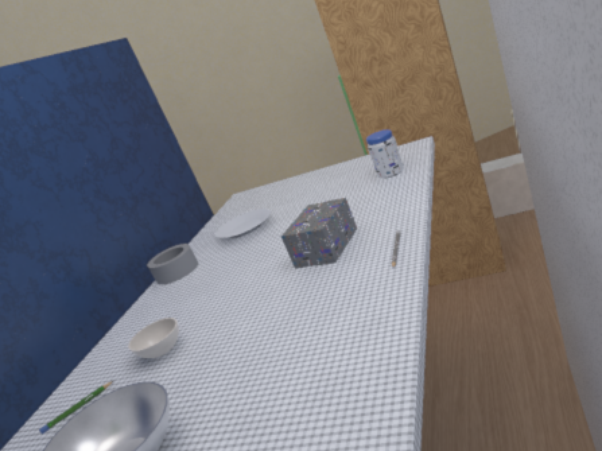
Q: whether the bowl at <152, 337> is farther from the viewer than the jar at <384, 154>
A: No
Q: the surface at <453, 307> vs the surface at <395, 160>, which is further away
A: surface at <453, 307>
Q: I'd like to know the distance between the bowl at <152, 337> and the jar at <384, 154>. Give it in m. Leave out the unit.
A: 0.69
Q: Compare the depth of the surface at <462, 222> and the surface at <49, 448>. Which is farther?
A: surface at <462, 222>
Q: Need depth of the surface at <295, 228> from the camera. Give it in m. Leave out the unit.
A: 1.02
Q: depth from camera for the surface at <163, 260>
Give it in m. Leave out the unit.
A: 1.29
Q: Could you tell me how far apart the surface at <395, 160> and the surface at <295, 228> really are (m)? Leave out the unit.
A: 0.41
